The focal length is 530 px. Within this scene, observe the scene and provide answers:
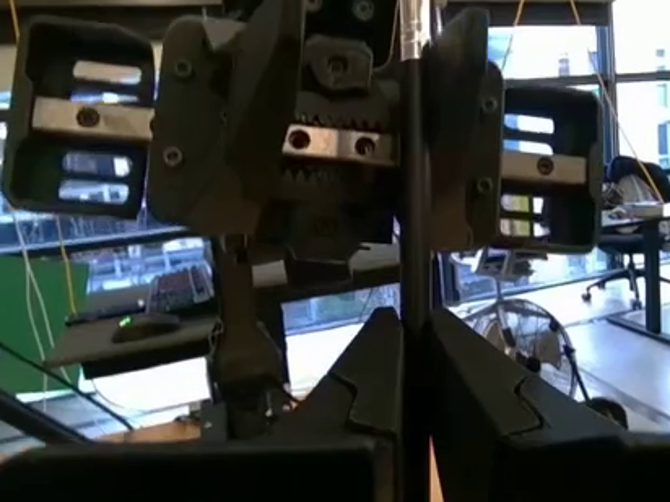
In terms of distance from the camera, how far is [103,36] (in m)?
0.16

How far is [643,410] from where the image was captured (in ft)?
7.64

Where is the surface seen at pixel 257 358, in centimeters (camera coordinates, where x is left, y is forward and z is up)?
(8.9, 62.5, -12.6)

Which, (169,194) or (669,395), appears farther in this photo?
(669,395)

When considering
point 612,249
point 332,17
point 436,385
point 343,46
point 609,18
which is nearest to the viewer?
point 436,385

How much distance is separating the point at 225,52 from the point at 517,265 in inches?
134.06

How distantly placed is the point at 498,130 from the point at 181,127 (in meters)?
0.09

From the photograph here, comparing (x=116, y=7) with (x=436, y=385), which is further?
(x=116, y=7)

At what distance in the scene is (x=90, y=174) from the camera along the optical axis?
162 mm

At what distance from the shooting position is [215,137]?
0.14 meters

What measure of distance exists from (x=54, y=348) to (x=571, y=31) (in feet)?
13.21

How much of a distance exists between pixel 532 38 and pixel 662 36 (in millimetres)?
1203

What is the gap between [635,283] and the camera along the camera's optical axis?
365.8 cm

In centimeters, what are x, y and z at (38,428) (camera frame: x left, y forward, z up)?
(32.1, 59.1, -19.2)

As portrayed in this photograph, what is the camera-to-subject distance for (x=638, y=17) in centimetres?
389.2

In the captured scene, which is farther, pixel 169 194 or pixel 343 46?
pixel 343 46

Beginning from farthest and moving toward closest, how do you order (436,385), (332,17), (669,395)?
(669,395) > (332,17) > (436,385)

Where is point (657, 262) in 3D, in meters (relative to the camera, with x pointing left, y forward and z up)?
(-1.981, 3.080, -0.071)

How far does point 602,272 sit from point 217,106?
425.2 centimetres

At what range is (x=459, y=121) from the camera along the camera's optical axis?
0.10 metres

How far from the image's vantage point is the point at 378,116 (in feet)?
0.55

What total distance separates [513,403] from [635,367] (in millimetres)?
3180

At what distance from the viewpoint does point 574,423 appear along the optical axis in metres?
0.06
